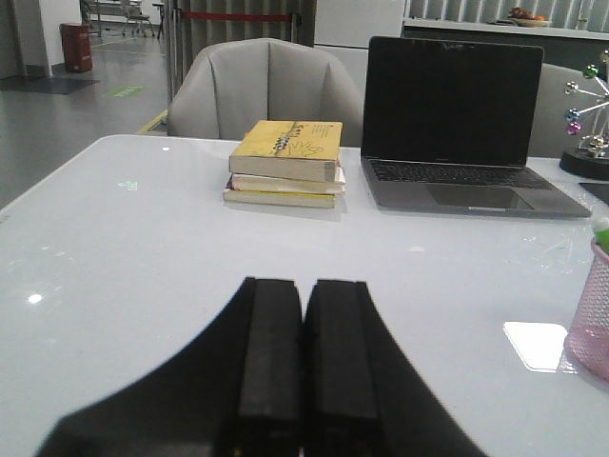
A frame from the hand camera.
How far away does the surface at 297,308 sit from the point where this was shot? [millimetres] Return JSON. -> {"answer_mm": 102}
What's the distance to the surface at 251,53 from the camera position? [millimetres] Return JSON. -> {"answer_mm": 1148}
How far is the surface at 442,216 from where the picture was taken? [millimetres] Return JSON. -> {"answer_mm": 638}
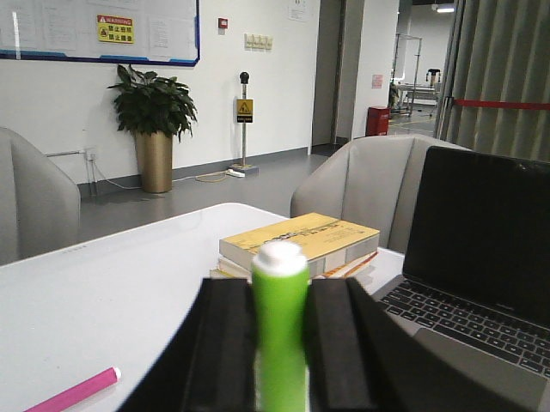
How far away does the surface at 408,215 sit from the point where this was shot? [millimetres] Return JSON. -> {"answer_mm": 1044}
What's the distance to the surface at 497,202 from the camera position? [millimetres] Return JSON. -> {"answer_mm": 571}
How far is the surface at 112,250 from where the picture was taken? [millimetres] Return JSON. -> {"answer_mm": 739}
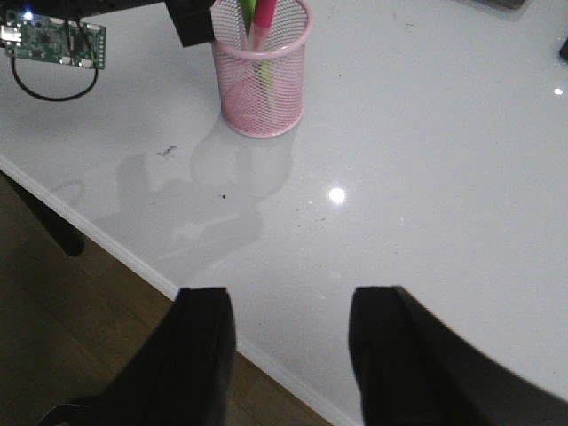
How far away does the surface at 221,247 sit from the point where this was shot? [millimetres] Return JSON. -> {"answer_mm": 354}
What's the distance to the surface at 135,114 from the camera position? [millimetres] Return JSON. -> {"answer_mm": 431}
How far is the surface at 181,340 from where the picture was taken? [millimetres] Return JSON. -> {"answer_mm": 89}
